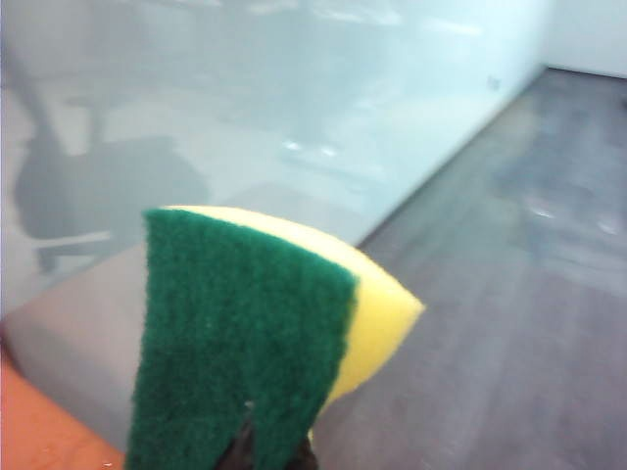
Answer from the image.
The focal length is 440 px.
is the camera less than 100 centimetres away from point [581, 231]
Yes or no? No.
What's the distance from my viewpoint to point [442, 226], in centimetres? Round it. 224 centimetres.
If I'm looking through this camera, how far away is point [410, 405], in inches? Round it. 51 inches.
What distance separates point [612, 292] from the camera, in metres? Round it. 1.84 metres.
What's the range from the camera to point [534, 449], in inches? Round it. 47 inches.
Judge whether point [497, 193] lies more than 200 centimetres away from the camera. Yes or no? Yes.
